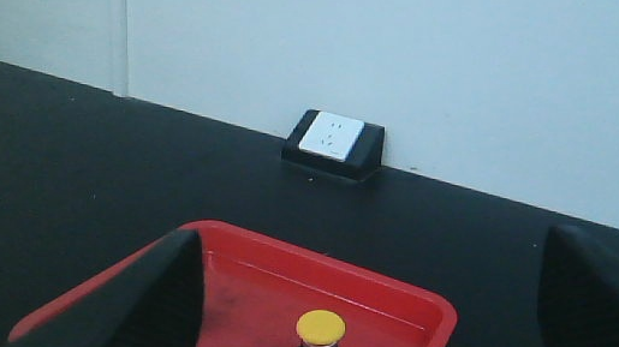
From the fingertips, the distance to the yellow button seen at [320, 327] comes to 38.3cm.
